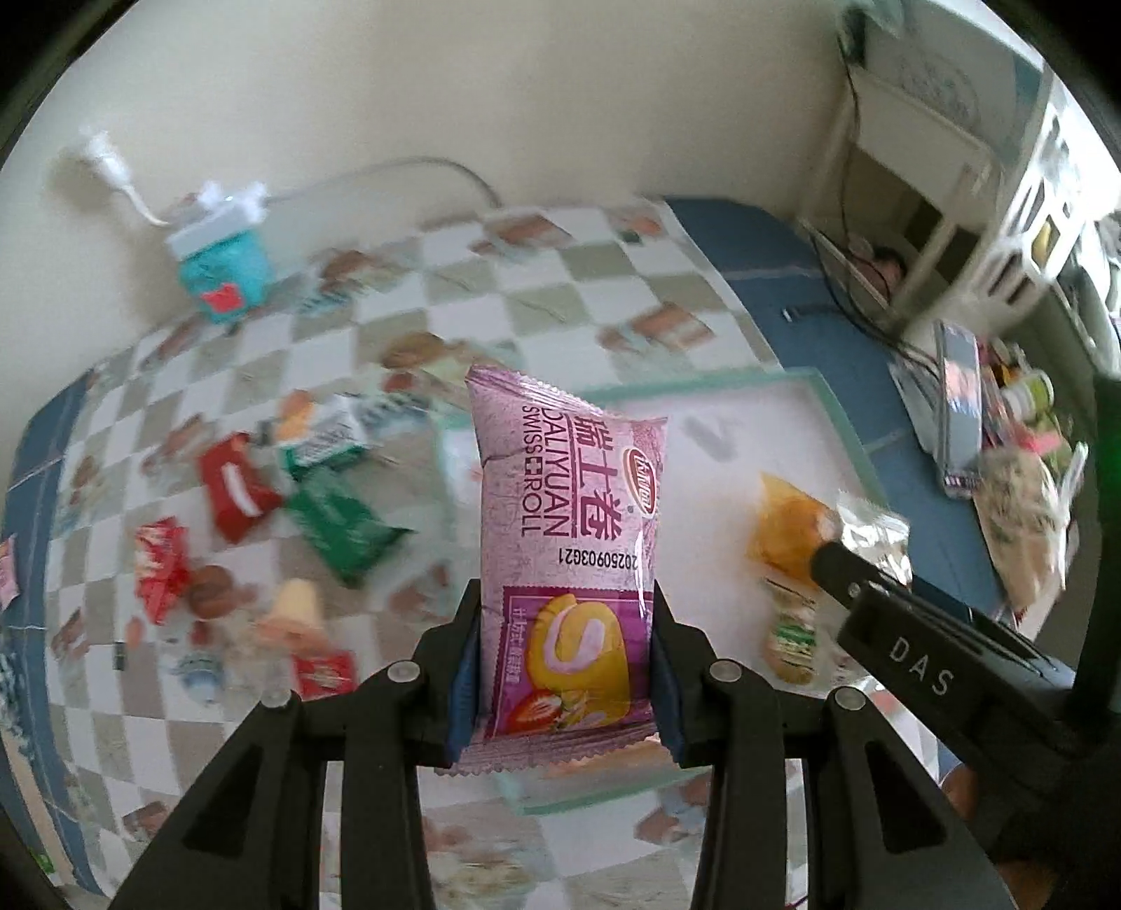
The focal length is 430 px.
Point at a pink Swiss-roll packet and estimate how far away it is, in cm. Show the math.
Pixel: (572, 560)
Opposite edges: (481, 571), (654, 576)
Size in pixels = √((654 − 481)² + (576 − 571)²) = 173 px
Actual size ≈ 4.2 cm
Depth = focal length × actual size / size in pixels = 430 × 4.2 / 173 = 10.4 cm
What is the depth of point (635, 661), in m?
0.095
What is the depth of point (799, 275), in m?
0.407
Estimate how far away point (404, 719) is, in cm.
6.8
